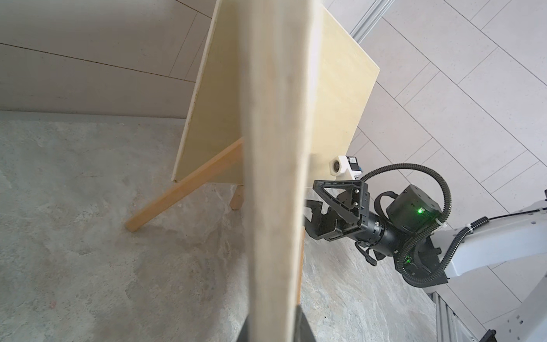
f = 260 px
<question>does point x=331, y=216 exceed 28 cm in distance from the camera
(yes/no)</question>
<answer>yes</answer>
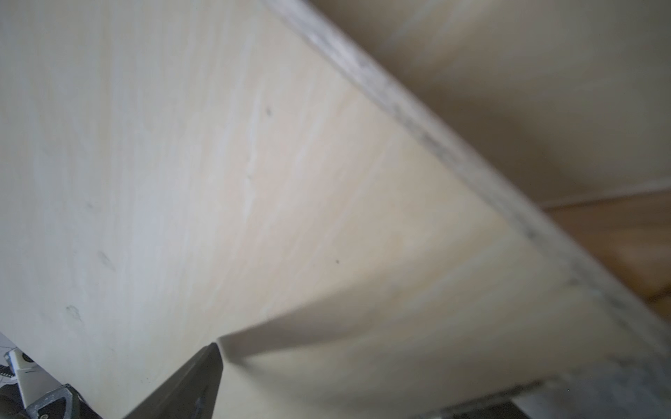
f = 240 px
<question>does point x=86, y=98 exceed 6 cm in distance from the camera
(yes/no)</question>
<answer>yes</answer>
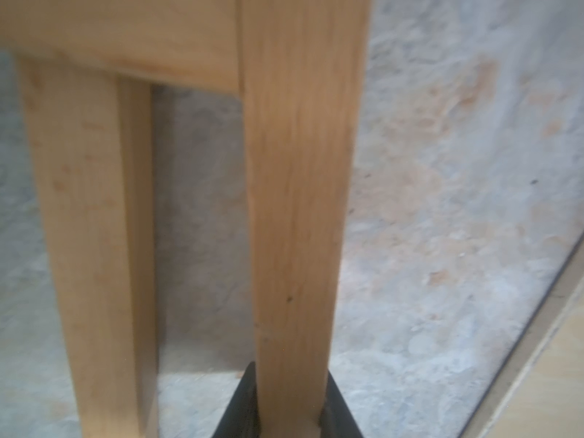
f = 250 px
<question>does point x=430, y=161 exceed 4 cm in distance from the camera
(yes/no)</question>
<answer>yes</answer>
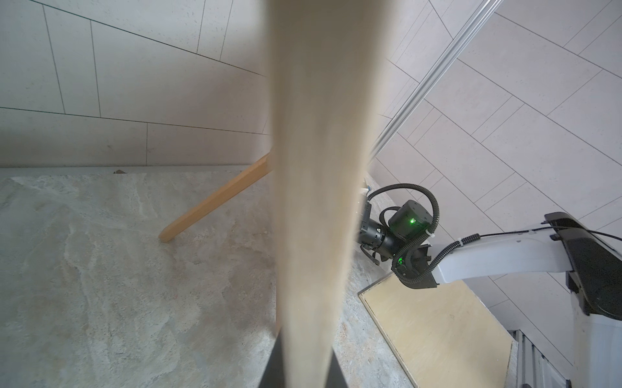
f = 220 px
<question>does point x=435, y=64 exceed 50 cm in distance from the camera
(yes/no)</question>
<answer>yes</answer>
